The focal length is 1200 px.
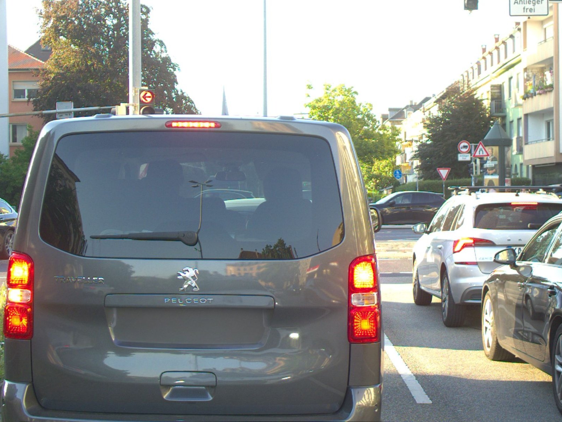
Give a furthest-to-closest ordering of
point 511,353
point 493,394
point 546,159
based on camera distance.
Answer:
point 546,159, point 511,353, point 493,394

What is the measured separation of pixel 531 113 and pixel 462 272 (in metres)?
66.9

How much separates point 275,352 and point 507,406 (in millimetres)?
3834

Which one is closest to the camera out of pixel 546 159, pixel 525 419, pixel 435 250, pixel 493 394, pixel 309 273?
pixel 309 273

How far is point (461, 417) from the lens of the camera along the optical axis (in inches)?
329

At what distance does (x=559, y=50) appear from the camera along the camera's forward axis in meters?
67.8

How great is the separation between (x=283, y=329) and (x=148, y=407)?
0.70 metres

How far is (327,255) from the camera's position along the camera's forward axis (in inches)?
214

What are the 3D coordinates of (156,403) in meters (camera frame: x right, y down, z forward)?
(-0.56, 0.87, 5.48)

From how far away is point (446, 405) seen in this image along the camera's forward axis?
879 cm

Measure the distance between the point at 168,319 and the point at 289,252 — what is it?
0.64 meters

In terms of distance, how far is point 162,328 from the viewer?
18.3 feet

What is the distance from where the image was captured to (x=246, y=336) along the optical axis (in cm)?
549

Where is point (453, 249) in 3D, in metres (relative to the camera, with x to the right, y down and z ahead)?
(2.02, 0.45, 14.10)

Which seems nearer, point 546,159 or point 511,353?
point 511,353

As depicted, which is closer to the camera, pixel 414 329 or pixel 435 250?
pixel 414 329

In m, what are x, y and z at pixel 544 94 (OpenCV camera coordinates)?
(15.57, -6.86, 71.10)

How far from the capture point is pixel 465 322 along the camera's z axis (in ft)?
44.3

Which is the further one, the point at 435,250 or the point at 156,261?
the point at 435,250

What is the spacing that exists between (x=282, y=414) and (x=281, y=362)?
24cm

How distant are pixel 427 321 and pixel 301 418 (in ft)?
30.3

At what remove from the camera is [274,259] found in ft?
17.8

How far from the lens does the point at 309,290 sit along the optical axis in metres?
5.49
